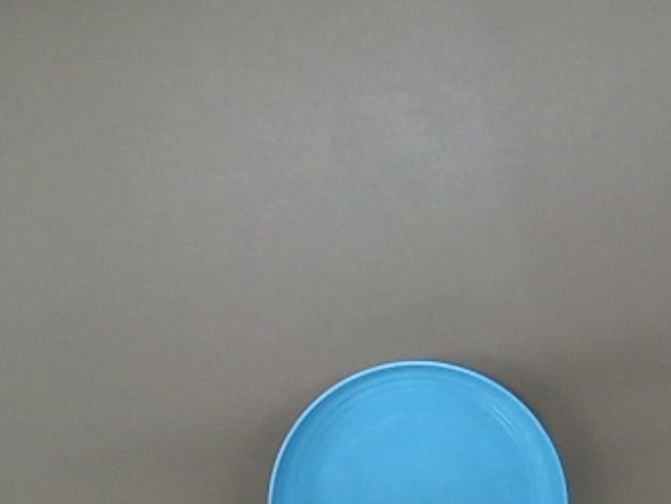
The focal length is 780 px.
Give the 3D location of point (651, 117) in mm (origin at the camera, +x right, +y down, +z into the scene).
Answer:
(216, -92, 516)

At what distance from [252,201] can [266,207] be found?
11 millimetres

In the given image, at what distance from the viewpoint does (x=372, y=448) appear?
0.532m

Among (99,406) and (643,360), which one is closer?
(643,360)

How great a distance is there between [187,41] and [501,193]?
241 mm

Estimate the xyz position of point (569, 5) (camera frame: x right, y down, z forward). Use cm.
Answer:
(16.0, -16.9, 52.0)

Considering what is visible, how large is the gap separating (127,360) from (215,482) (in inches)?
4.13

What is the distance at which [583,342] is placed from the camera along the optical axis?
523 mm

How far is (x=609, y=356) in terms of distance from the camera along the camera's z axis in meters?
0.522

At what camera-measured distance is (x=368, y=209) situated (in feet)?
1.757

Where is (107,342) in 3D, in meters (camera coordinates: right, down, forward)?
(-0.158, 0.063, 0.554)

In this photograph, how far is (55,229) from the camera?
0.556 m

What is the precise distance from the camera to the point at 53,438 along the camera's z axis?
559mm

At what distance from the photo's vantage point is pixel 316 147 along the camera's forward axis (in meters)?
0.538

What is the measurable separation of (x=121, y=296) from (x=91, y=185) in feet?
0.262

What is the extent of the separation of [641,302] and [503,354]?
101mm

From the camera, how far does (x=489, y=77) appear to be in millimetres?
526

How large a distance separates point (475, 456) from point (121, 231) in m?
0.289

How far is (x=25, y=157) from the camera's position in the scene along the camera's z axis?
55.7cm
